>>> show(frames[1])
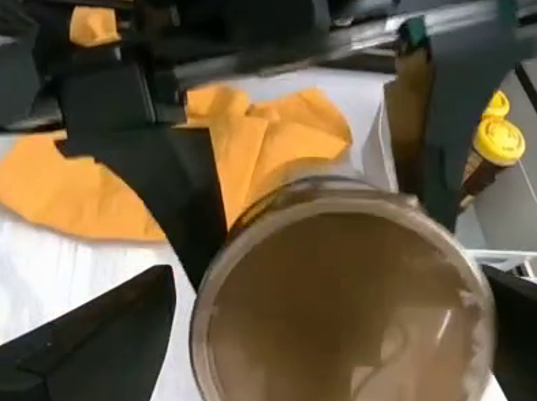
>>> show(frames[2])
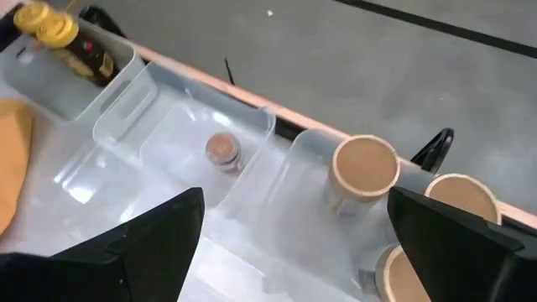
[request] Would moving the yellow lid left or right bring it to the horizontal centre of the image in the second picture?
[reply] right
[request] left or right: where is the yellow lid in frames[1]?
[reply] right
